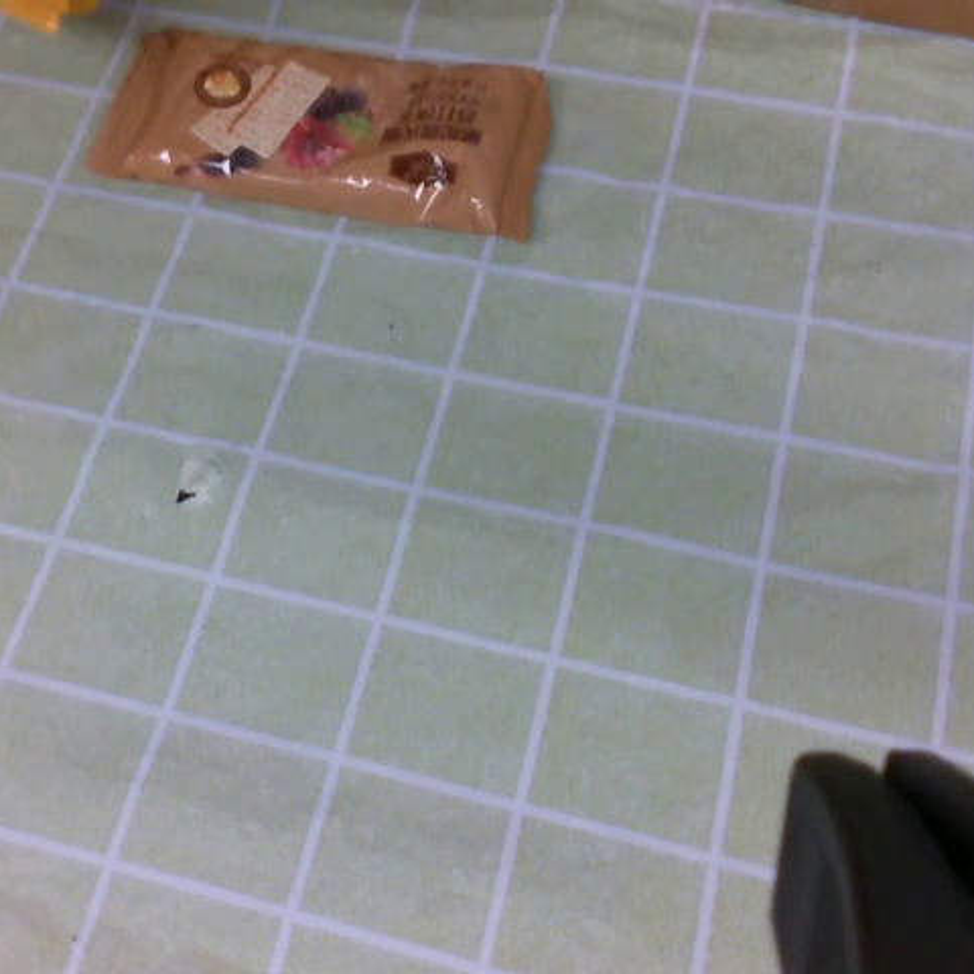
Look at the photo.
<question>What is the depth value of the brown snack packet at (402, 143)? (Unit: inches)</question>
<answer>approximately 15.0in</answer>
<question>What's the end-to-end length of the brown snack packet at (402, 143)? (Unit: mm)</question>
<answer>approximately 141mm</answer>
